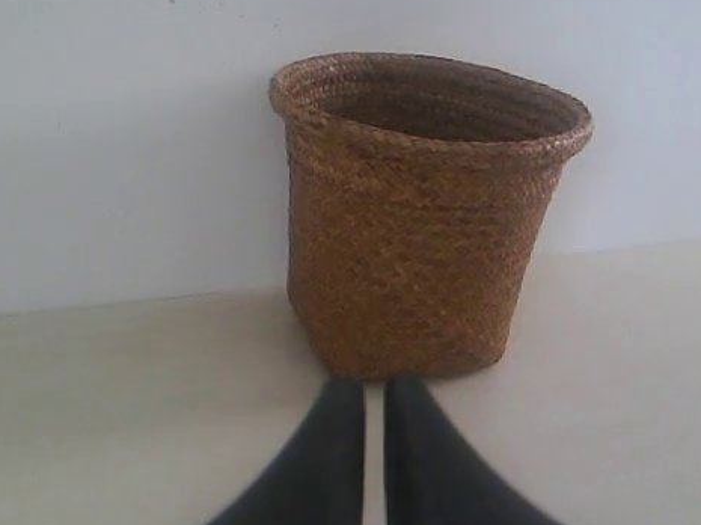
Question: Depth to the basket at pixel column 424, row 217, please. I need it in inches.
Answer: 20.4 in

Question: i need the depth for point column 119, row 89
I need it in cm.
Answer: 60.5 cm

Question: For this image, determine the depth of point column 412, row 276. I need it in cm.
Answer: 55.3 cm

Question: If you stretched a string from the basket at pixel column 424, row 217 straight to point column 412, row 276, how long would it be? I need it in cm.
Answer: 5.4 cm

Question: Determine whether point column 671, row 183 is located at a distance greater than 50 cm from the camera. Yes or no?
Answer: Yes

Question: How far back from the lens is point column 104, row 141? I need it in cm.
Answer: 62.8 cm

